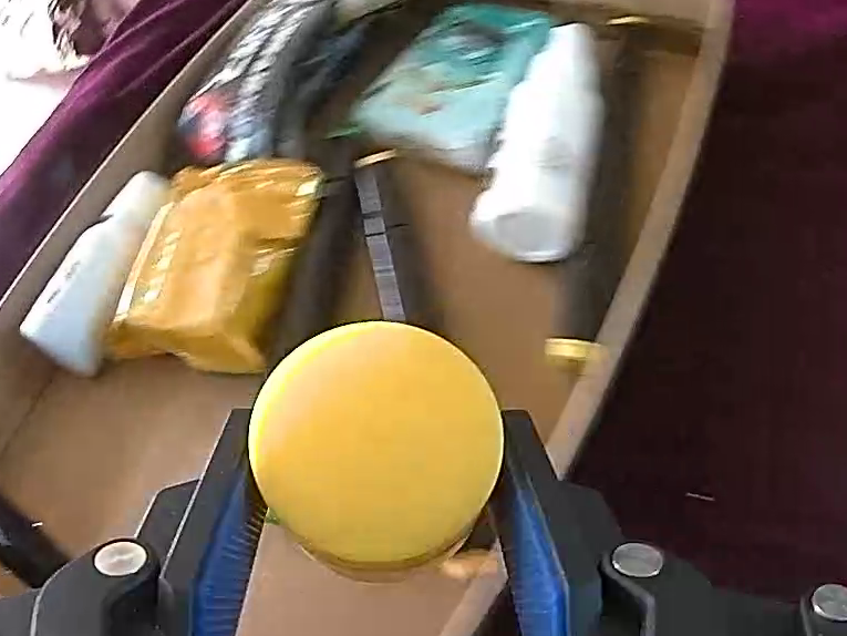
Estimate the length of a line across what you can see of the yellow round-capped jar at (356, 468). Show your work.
True span: about 3.9 cm
Edge pixels: (294, 539), (461, 351)
Apparent span = sqrt((461 - 294)^2 + (539 - 351)^2) = 251 px
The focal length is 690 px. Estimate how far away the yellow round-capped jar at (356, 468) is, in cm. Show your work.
Depth = focal length * true span / apparent span = 690 * 3.9 / 251 = 10.7 cm
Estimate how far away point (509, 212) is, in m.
0.19
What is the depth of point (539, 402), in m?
0.18
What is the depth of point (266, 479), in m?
0.10
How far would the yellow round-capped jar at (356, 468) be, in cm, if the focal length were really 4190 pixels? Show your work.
Depth = focal length * true span / apparent span = 4190 * 3.9 / 251 = 65.1 cm
